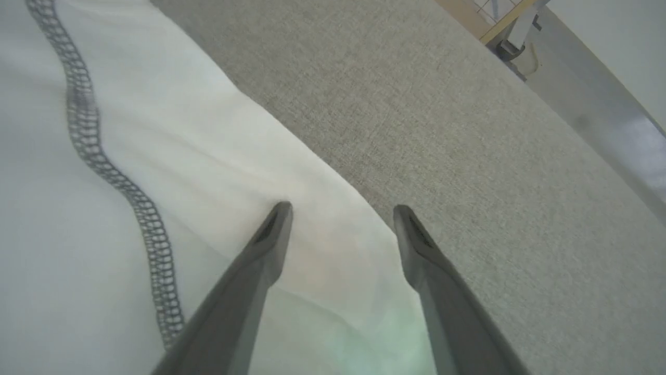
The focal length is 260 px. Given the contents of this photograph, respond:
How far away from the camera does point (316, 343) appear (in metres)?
0.096

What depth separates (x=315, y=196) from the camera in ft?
0.350

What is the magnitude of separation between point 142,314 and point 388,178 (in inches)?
4.24

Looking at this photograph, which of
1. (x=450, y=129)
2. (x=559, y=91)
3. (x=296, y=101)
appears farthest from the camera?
(x=559, y=91)

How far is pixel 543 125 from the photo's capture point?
0.159 meters

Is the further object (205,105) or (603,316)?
(603,316)

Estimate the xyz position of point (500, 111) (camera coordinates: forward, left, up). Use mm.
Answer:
(150, -100, 44)

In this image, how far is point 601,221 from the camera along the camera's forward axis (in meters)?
0.153

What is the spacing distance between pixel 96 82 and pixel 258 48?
0.065 metres

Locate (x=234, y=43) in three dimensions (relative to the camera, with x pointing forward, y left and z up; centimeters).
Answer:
(11.3, 4.3, 6.3)

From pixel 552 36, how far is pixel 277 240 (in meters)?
0.943

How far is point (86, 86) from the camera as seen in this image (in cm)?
9.4

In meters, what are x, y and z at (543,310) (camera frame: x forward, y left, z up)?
(0.125, -0.107, -0.063)

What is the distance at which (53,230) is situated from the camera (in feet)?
0.273

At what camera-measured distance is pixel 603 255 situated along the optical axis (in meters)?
0.146

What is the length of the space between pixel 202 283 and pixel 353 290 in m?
0.057

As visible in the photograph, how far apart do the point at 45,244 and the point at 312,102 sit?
0.111 meters

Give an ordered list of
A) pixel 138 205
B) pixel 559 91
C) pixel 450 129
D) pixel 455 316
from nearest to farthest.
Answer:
pixel 455 316 < pixel 138 205 < pixel 450 129 < pixel 559 91

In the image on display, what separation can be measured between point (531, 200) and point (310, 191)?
124mm

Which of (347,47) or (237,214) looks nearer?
(237,214)

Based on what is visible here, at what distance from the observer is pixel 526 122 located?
0.155 m

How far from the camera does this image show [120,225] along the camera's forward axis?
8.8 cm

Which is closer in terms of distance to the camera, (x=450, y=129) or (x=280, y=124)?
(x=280, y=124)
